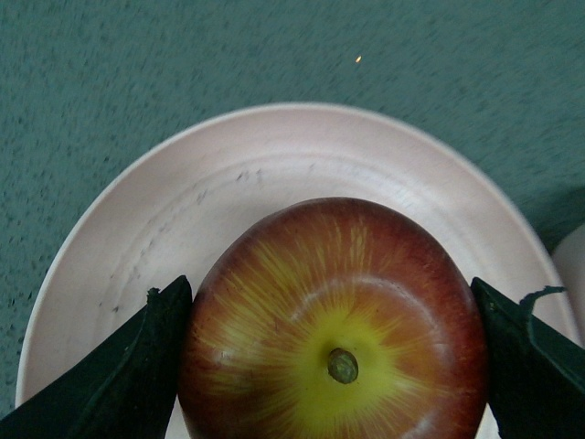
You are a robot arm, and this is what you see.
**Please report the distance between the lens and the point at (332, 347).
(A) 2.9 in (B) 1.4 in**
A

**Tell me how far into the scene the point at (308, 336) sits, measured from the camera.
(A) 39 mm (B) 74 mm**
B

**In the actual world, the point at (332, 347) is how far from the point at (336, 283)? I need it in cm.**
1.3 cm.

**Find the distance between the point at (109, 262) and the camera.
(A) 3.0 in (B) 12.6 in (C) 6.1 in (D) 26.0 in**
C

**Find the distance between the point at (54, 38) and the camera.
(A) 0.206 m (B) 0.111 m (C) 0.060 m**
A

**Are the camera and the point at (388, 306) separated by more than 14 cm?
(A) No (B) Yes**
A

